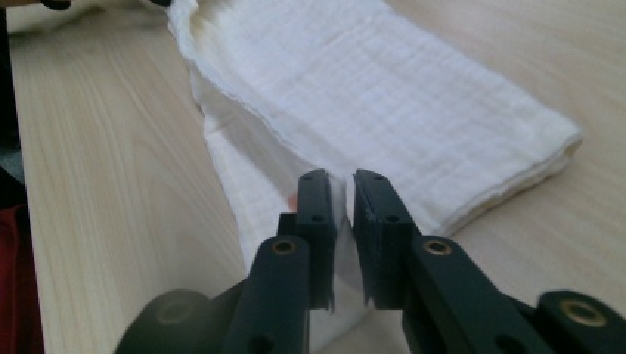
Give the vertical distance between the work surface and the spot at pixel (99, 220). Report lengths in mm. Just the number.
0
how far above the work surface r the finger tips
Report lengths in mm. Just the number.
28
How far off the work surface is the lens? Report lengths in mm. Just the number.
125
